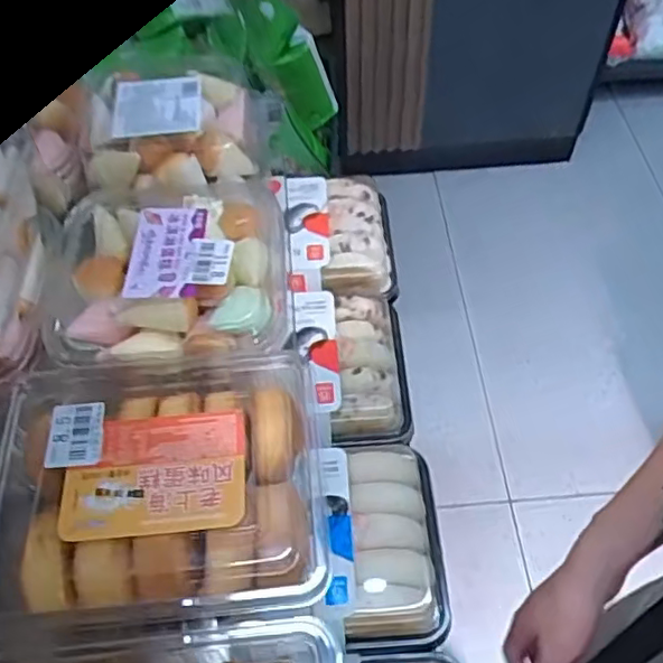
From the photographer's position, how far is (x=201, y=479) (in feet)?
1.22

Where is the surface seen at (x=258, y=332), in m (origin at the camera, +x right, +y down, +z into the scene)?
(-0.048, 0.000, 0.438)

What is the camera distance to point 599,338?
2.04 metres

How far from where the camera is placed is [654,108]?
176.5 centimetres

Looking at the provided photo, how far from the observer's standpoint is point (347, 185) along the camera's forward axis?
2.325 feet

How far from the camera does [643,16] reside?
174.6 cm

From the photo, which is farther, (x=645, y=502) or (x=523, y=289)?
(x=523, y=289)

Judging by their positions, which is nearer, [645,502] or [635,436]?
[645,502]

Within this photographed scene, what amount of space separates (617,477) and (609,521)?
169.3 cm

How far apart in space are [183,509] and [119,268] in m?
0.19

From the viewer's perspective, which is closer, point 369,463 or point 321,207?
point 369,463

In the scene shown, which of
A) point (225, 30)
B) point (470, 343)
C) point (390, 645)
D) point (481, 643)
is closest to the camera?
point (390, 645)

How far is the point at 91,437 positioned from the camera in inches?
15.15

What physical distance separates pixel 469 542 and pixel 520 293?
857mm

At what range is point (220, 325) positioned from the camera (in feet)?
1.40

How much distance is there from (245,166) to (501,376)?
4.933ft

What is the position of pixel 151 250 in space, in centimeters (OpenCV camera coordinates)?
(-11.9, -5.4, 44.5)

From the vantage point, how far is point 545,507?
128.5 centimetres

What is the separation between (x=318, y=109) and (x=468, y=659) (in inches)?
37.95

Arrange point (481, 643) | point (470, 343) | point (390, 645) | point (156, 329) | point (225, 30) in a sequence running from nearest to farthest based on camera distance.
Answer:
point (156, 329) → point (390, 645) → point (225, 30) → point (481, 643) → point (470, 343)

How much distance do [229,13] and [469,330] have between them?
43.67 inches

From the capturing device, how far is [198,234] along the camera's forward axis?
1.497 ft

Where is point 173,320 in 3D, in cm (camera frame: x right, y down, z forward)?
(-10.4, -0.7, 44.2)
